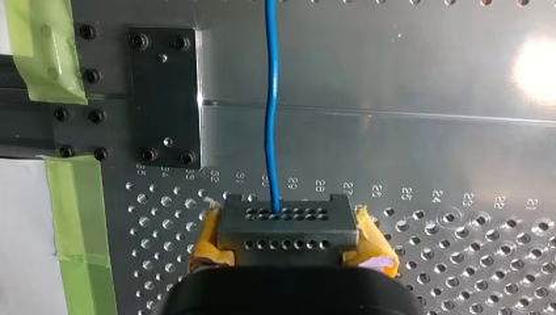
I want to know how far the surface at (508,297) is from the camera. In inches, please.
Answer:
11.2
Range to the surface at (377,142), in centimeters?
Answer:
26.8
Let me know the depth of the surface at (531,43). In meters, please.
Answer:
0.234
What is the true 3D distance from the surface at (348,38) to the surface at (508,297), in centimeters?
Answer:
21.5
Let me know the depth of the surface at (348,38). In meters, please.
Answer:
0.251
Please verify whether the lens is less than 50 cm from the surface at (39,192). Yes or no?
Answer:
yes
